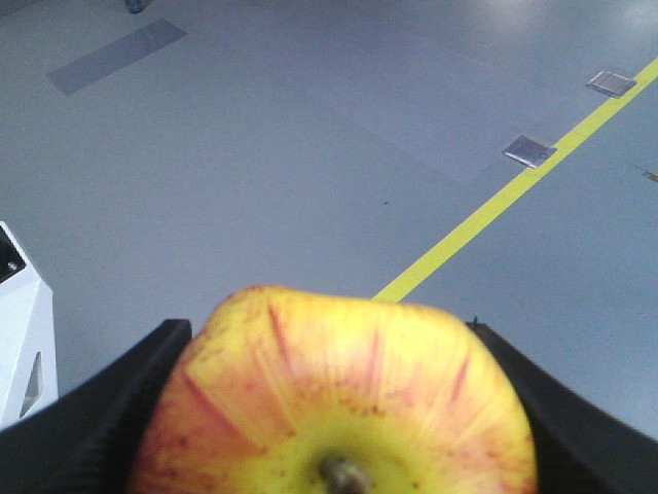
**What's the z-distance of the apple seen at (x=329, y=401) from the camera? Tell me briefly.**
I'd say 0.08 meters.

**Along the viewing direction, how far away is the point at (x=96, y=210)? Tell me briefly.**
I'd estimate 1.65 meters.

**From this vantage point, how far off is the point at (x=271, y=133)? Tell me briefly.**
Looks like 1.81 meters.

